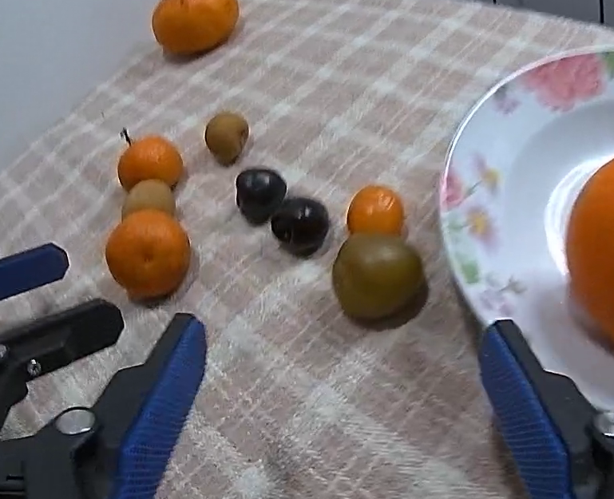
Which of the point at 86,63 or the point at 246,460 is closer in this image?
the point at 246,460

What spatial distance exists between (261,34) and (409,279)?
0.871 ft

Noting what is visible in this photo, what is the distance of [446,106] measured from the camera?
0.24 m

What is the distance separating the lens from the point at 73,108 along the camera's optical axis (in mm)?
389

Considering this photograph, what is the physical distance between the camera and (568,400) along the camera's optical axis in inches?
3.12

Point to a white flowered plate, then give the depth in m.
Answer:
[519, 140], 0.185 m

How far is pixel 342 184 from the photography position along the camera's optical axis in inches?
9.13

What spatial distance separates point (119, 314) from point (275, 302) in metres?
0.06

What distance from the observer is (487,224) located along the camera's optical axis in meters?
0.16

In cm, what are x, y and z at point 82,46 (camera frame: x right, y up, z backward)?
(-20.0, 17.1, -37.3)

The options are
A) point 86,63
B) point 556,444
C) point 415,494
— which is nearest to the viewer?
point 556,444

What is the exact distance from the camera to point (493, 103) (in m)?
0.19

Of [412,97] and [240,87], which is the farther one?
[240,87]

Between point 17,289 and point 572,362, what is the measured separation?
228 millimetres

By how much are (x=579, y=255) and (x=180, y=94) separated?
29.2 cm

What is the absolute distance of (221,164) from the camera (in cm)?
27.3

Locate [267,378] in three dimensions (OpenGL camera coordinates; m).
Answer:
(-0.015, -0.049, -0.180)

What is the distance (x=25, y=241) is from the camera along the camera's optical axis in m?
0.28
